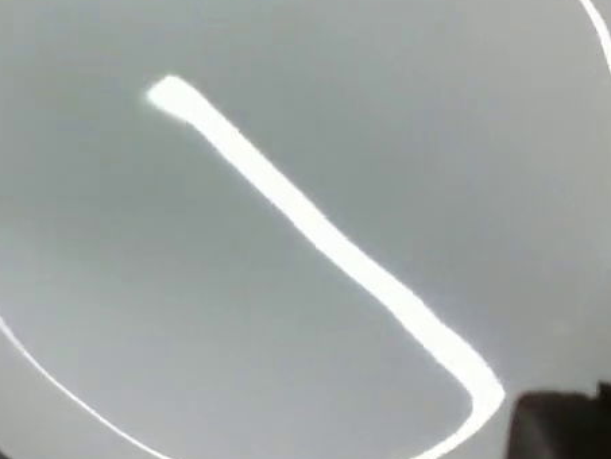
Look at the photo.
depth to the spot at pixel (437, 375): 357mm
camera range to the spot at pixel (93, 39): 343mm
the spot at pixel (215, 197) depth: 347mm
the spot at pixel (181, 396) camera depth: 337mm
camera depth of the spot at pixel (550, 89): 370mm
